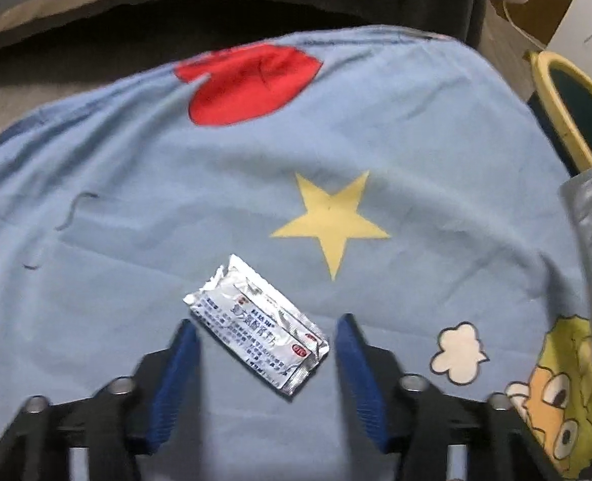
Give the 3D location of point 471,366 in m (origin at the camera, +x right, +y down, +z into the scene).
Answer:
(0.087, 0.060, 0.125)

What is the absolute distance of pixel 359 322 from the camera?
0.429ft

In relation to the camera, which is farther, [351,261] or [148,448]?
[351,261]

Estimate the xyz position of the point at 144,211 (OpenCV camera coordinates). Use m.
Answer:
(-0.073, -0.015, 0.139)

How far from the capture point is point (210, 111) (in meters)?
0.16

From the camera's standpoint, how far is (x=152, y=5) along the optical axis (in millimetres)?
578

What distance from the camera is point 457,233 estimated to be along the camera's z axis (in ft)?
0.48

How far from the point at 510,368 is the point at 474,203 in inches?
3.66

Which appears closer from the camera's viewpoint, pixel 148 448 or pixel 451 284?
pixel 148 448

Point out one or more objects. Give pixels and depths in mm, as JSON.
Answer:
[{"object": "crumpled silver foil sachet", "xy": [255, 318], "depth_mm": 124}, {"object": "blue cartoon sheet", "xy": [146, 197], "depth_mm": 141}]

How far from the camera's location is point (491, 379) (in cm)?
12.3

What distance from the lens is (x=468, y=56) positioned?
21.1 centimetres

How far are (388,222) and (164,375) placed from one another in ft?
0.39

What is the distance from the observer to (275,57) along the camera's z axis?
0.17 metres

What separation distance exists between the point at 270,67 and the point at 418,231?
0.13m

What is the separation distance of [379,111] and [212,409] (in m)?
0.18

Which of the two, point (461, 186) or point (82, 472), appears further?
point (461, 186)

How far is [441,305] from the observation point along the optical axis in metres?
0.14
